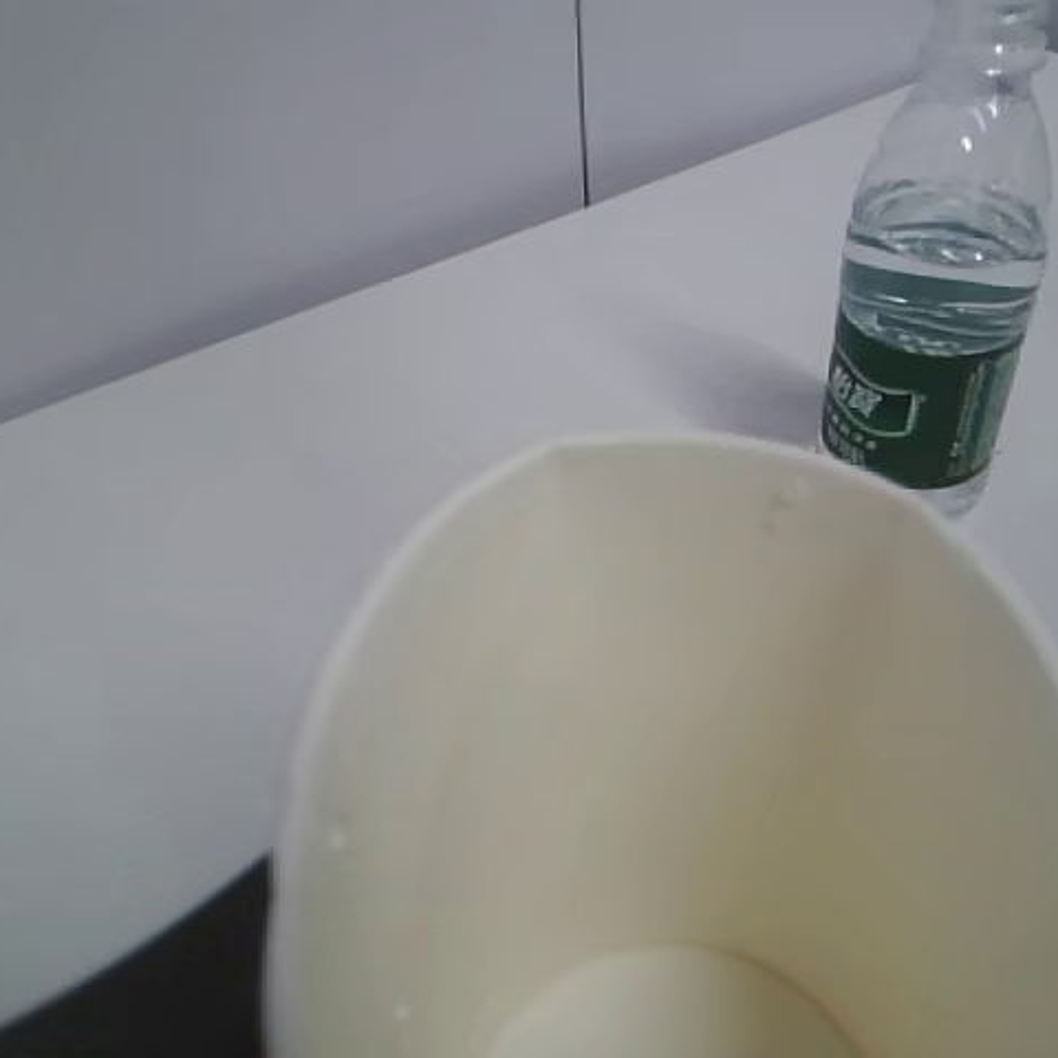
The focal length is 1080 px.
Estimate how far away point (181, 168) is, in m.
0.426
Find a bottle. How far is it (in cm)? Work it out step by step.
Position in the image: (946, 232)
Endpoints: (847, 233), (1042, 266)
Apparent size = √((1042 - 847)² + (266 - 233)²) = 198 px
Real size ≈ 5.4 cm
Depth = focal length × real size / apparent size = 1080 × 5.4 / 198 = 29.5 cm
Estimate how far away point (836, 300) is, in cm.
50.1
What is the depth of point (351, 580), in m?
0.348
